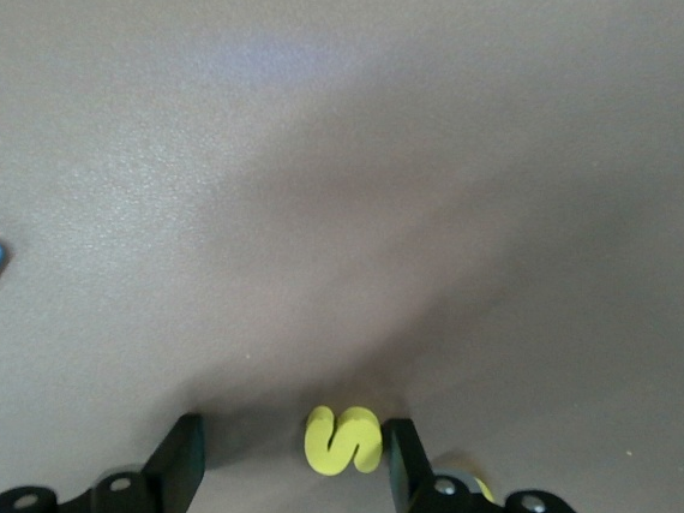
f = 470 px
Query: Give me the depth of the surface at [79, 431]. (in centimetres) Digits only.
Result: 14.9
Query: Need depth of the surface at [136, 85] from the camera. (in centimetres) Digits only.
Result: 13.2
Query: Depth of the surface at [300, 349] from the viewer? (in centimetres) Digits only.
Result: 14.6
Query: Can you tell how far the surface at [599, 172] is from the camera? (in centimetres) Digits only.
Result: 13.8
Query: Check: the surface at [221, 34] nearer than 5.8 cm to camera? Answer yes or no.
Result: No.
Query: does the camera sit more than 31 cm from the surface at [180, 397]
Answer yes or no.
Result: No.
